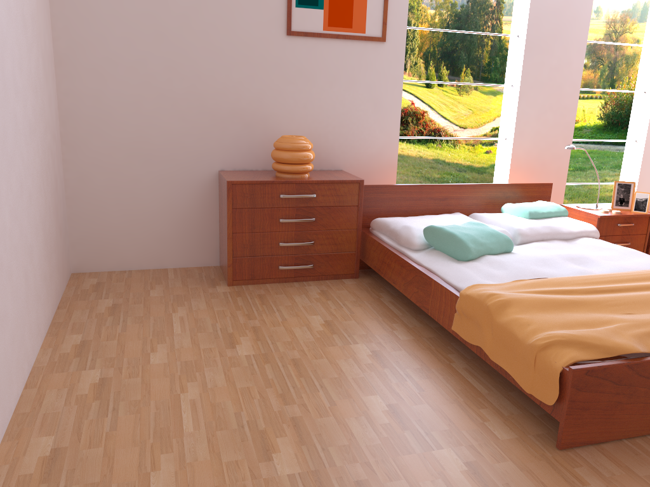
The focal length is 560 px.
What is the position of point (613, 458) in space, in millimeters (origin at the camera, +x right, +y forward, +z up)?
(935, 1825, -699)

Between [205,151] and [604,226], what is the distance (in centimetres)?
257

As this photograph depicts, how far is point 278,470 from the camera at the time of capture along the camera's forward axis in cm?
171

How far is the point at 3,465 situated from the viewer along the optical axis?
66.1 inches

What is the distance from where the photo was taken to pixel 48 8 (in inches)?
117

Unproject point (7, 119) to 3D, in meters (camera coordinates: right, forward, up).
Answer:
(-1.15, 2.04, 0.45)

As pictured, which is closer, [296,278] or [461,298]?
[461,298]

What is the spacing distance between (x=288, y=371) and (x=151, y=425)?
600 millimetres

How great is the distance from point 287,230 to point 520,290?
141 centimetres

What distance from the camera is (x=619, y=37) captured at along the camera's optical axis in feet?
19.3

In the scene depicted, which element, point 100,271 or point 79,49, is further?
point 100,271

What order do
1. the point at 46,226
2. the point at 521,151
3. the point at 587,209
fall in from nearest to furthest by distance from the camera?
1. the point at 46,226
2. the point at 587,209
3. the point at 521,151

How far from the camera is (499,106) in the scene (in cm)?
610

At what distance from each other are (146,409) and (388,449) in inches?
33.9

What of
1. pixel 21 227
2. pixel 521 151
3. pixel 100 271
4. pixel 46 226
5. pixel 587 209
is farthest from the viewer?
pixel 521 151

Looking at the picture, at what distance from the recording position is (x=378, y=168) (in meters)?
3.80

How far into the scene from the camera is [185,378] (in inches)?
87.4

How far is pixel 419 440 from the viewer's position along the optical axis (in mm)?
1883

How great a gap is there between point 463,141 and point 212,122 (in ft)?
11.6

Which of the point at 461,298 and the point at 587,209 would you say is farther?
the point at 587,209

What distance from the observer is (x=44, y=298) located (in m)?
2.57

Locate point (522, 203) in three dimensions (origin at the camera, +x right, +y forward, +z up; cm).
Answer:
(130, 369, 26)

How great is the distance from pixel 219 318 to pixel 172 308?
11.4 inches
